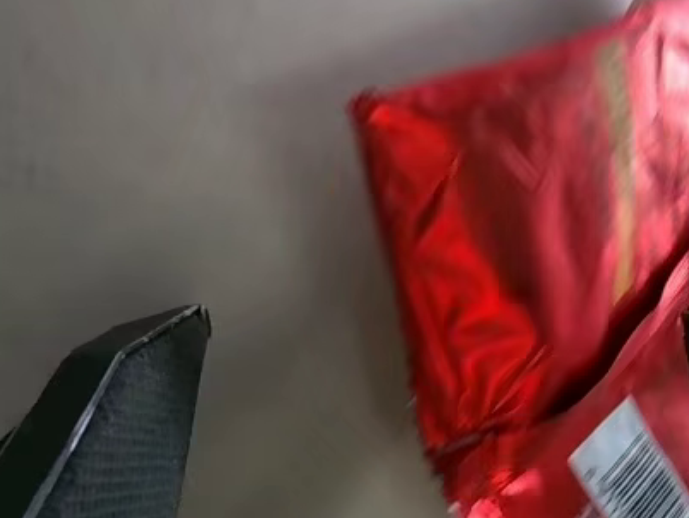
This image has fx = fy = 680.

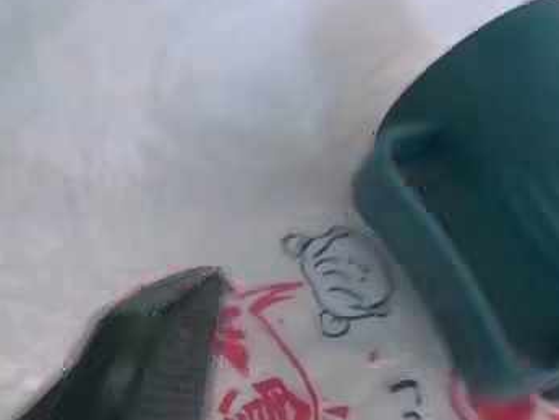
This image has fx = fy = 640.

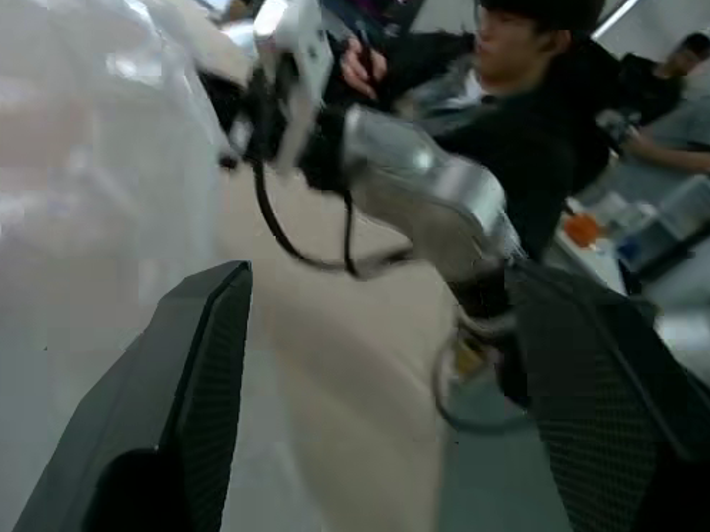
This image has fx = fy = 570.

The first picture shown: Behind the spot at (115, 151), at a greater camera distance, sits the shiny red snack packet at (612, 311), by 2.2 centimeters.
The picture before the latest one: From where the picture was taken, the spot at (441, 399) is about 15.8 centimeters away.
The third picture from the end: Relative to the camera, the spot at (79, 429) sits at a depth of 6.5 centimeters.
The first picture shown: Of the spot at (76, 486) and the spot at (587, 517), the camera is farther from the spot at (587, 517).
